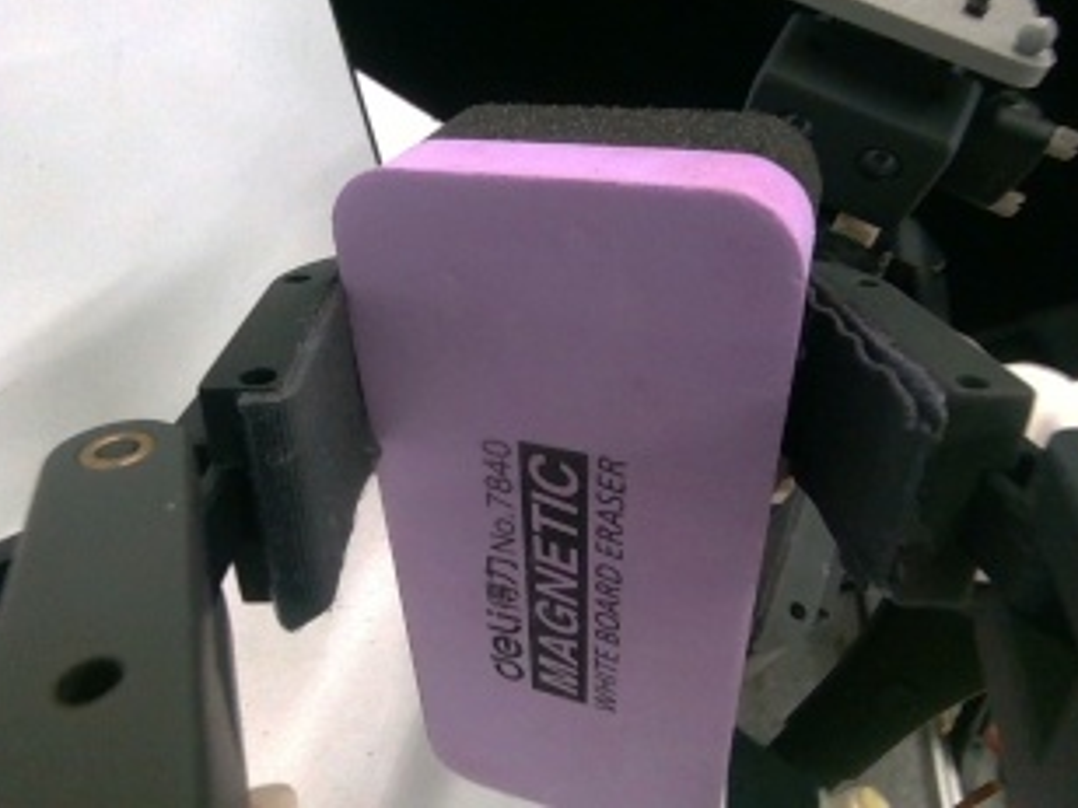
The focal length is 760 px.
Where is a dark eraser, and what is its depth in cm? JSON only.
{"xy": [743, 134], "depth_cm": 9.3}
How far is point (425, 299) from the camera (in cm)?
9.2
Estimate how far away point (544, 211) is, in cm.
8.3
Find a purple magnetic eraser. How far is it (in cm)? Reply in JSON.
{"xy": [572, 274], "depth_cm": 8.5}
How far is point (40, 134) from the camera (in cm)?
17.2
